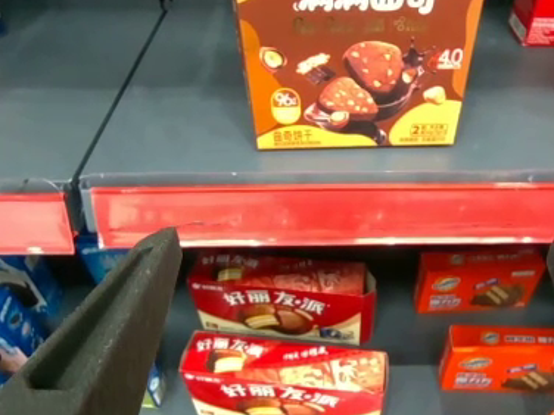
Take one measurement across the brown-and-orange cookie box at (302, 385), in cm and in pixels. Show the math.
Physical size ~ 22.0 cm
Edges: (181, 371), (384, 395)
Size in the image = sqrt((384 - 181)**2 + (395 - 371)**2) = 204 px
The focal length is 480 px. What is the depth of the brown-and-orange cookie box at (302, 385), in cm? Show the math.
Depth = focal length * physical size / size in the image = 480 * 22.0 / 204 = 51.8 cm
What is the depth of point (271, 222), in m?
0.297
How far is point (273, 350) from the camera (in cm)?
52.9
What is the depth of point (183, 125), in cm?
33.2
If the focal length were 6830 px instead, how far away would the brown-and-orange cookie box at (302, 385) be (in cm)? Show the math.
Depth = focal length * physical size / size in the image = 6830 * 22.0 / 204 = 736.6 cm
